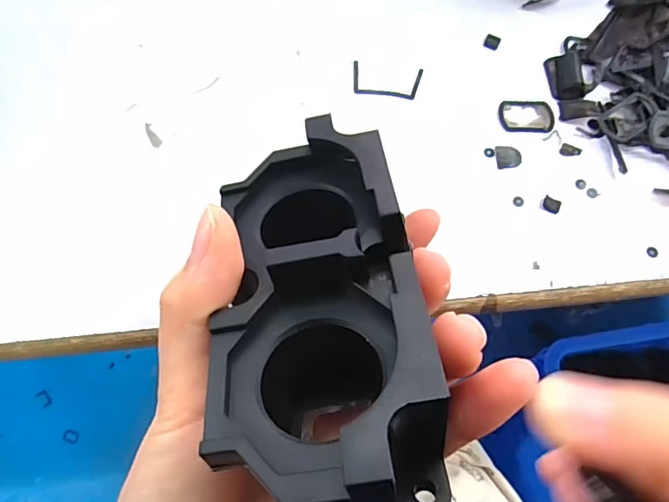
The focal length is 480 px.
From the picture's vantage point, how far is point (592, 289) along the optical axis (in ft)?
0.643

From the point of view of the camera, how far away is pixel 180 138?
0.209 meters

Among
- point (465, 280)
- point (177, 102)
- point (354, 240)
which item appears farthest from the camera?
point (177, 102)

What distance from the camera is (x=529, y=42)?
0.234m

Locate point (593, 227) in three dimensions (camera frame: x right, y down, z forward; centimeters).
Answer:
(10.9, -1.0, 20.4)

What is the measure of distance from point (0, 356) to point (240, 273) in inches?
4.82

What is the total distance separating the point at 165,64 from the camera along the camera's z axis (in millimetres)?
222

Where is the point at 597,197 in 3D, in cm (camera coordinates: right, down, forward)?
(11.3, -2.3, 20.9)

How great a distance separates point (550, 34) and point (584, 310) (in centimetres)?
83.8

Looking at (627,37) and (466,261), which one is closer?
(466,261)

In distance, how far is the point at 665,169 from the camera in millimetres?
215

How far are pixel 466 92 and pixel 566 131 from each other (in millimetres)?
48

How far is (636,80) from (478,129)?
0.080m

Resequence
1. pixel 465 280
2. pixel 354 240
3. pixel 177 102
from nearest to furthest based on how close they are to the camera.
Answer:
1. pixel 354 240
2. pixel 465 280
3. pixel 177 102

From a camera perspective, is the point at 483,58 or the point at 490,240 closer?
the point at 490,240

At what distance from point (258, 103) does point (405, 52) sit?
0.242 feet

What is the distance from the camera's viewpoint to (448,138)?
0.215 m

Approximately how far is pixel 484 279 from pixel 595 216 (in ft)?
0.191

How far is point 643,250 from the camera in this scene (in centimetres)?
20.2

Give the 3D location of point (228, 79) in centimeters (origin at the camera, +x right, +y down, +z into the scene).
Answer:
(-4.8, -7.8, 22.0)

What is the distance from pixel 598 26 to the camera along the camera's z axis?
23.8 centimetres

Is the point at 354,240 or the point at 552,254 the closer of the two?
the point at 354,240

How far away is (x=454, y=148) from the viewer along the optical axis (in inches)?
8.41
